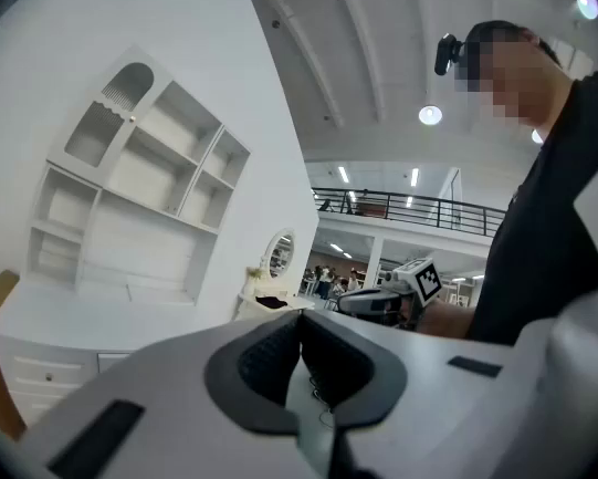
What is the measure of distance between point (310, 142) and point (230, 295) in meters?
5.715

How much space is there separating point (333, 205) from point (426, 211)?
2.679 meters

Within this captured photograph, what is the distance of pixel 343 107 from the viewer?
4.150 metres

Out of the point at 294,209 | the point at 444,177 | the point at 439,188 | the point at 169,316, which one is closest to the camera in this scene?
the point at 169,316

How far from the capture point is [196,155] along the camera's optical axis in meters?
0.867

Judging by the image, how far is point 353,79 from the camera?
3.342 metres

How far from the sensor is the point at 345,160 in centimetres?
521.6

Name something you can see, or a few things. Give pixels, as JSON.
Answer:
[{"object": "desk", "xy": [64, 312]}]

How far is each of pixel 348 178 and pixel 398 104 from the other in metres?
3.140

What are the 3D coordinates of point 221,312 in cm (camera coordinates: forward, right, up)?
(142.2, -72.0, -69.0)

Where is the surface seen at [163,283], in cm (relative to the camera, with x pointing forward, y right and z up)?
(93.1, -91.5, -31.0)

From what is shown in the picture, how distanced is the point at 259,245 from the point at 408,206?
440.2 centimetres

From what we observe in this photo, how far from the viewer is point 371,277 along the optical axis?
3776mm

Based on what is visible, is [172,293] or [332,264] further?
[332,264]

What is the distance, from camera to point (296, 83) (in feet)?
12.487

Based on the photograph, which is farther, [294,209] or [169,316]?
[294,209]

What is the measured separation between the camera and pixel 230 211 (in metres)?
1.319

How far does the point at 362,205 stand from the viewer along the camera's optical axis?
15.165 feet
